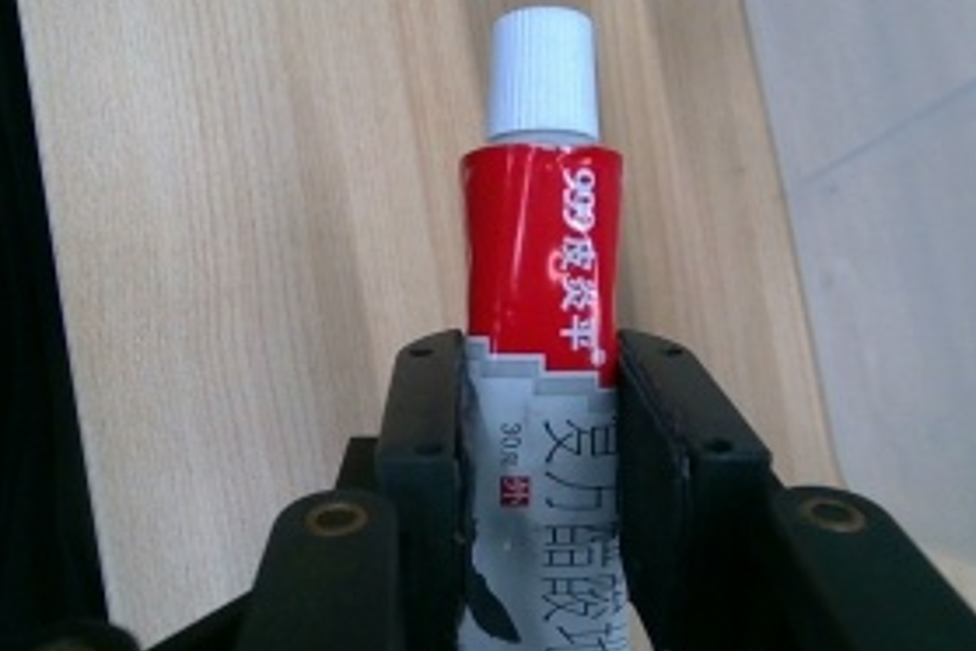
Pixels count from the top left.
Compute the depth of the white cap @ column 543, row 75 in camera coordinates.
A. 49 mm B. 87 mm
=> B
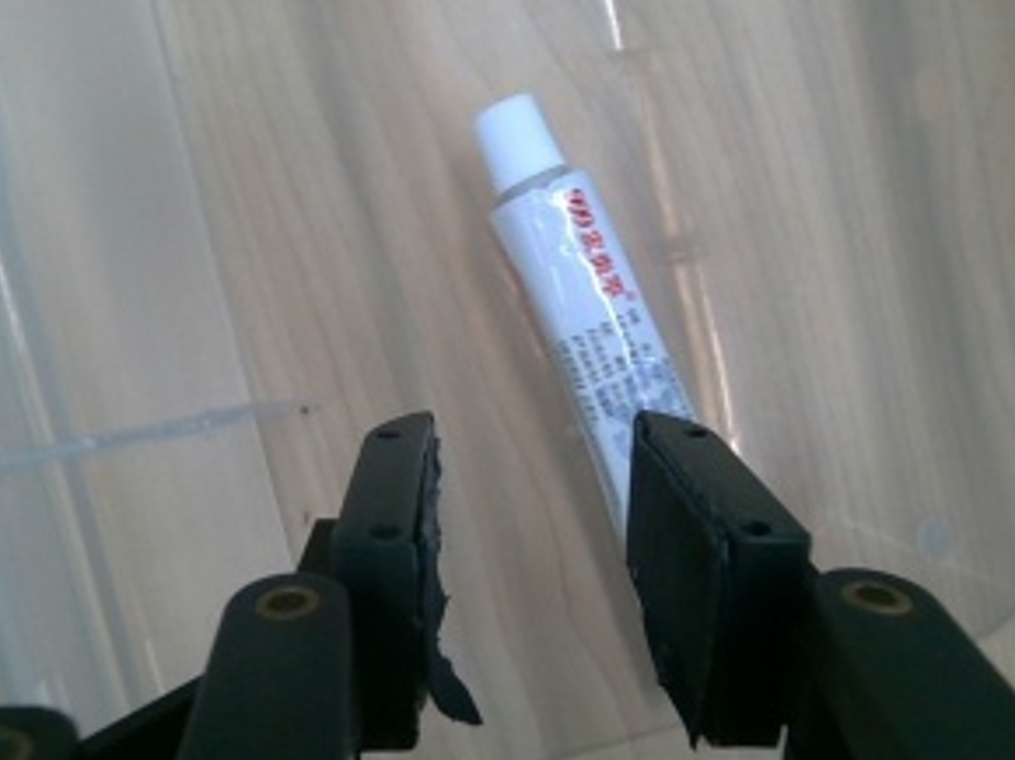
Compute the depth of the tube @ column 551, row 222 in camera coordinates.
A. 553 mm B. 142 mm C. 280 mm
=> B
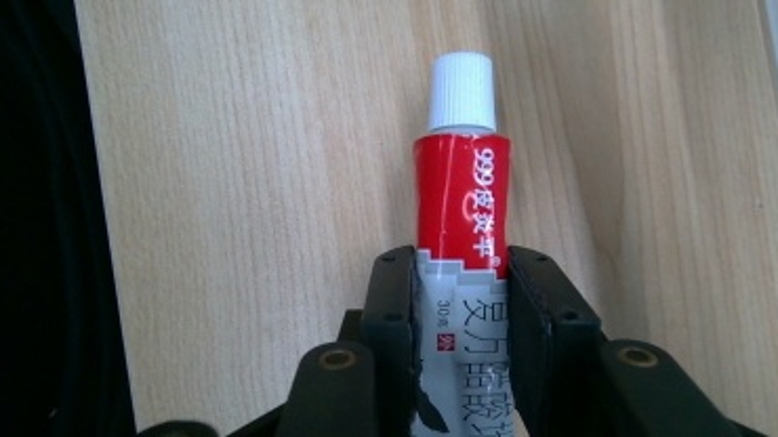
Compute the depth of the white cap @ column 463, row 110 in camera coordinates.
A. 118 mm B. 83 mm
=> B
